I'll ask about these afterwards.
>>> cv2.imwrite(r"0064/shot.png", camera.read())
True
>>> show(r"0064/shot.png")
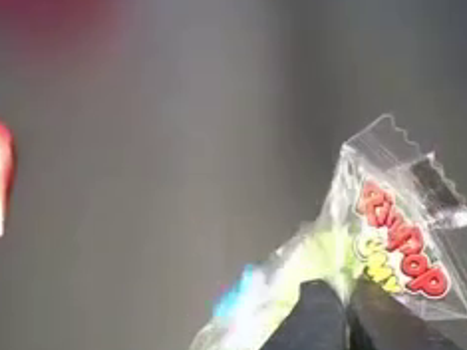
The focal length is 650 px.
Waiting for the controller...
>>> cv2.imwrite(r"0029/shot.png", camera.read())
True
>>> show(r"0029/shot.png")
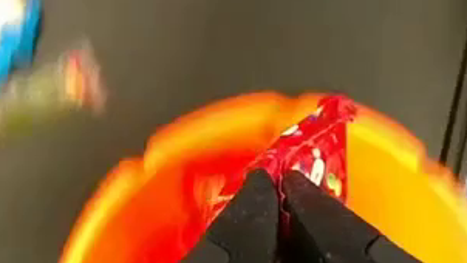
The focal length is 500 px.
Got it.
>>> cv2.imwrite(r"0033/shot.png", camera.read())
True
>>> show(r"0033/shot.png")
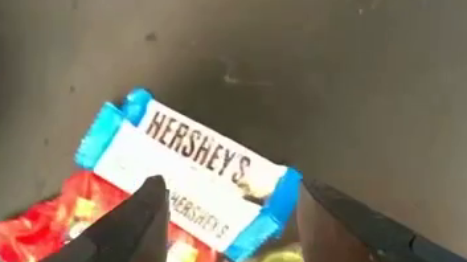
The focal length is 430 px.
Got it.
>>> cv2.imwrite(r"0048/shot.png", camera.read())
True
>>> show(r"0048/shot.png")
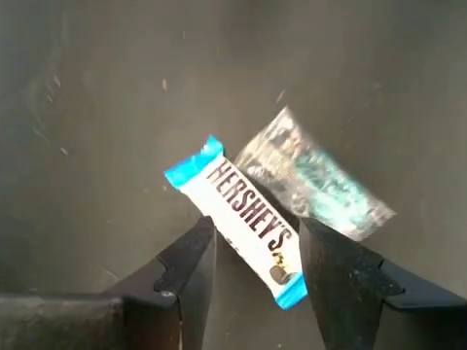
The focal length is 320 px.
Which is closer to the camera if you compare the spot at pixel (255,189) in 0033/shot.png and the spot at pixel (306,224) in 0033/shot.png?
Should be the spot at pixel (306,224) in 0033/shot.png.
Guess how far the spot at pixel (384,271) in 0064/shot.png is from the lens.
Approximately 10.1 cm.
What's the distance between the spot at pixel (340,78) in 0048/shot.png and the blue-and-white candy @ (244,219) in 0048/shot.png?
Roughly 9.0 cm in a straight line.
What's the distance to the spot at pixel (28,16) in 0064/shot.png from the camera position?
Close to 47.9 cm.
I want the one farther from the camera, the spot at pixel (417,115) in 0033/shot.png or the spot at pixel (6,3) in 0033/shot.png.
The spot at pixel (417,115) in 0033/shot.png lies farther out.
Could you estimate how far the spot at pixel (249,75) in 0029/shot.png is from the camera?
Roughly 32.7 cm.
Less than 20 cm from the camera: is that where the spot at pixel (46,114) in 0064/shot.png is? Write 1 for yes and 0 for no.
0
